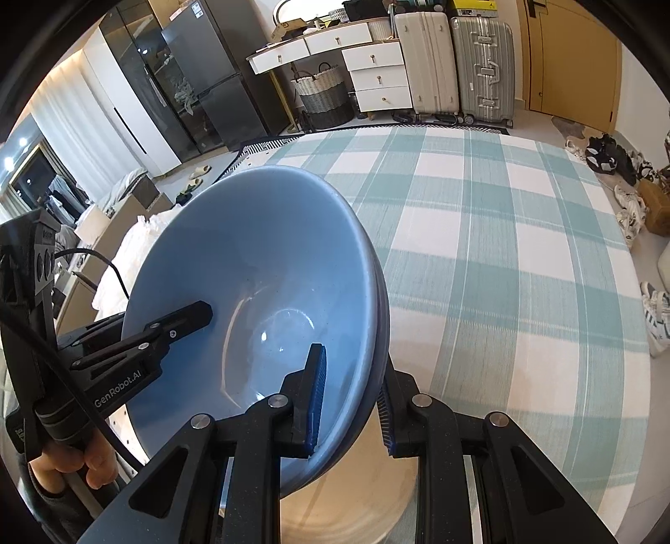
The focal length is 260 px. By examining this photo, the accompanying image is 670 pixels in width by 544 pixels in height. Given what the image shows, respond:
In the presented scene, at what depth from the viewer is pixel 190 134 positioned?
2122 millimetres

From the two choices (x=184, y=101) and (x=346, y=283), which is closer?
(x=346, y=283)

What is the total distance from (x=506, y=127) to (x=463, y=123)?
32.3cm

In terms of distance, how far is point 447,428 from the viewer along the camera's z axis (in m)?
0.063

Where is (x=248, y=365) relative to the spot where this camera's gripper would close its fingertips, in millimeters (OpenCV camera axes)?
(-75, 19, 47)

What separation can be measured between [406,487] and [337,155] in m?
0.569

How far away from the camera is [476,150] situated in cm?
39.5

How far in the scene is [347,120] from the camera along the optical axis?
1736 mm

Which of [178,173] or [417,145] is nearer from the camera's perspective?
[417,145]

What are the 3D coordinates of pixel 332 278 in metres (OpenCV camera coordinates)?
(-0.009, -0.008, 0.153)

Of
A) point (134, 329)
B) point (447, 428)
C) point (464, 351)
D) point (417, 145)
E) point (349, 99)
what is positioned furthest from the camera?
point (349, 99)

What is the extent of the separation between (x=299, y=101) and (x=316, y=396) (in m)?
2.500

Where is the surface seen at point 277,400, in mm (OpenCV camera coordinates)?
(-23, 36, 78)

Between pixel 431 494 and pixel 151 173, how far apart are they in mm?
4340

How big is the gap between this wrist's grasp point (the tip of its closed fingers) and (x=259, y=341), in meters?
0.084

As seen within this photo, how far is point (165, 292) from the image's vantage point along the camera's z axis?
0.161 metres

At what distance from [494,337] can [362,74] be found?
190.2cm

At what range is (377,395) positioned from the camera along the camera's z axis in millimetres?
85

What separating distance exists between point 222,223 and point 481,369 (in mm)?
259

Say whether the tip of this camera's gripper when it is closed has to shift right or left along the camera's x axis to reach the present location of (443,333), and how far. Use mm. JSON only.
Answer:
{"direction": "right", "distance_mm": 98}

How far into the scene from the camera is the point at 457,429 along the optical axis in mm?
62

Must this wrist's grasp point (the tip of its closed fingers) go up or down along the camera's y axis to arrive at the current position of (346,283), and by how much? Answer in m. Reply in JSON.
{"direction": "up", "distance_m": 0.041}

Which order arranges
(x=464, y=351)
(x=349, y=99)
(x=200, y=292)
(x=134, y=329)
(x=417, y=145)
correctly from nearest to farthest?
(x=134, y=329) → (x=200, y=292) → (x=464, y=351) → (x=417, y=145) → (x=349, y=99)

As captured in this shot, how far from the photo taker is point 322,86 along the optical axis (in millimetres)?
1440

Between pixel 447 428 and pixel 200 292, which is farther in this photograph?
pixel 200 292

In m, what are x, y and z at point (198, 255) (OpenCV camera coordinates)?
(-0.113, -0.027, 0.169)

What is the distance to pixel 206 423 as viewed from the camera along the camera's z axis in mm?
65
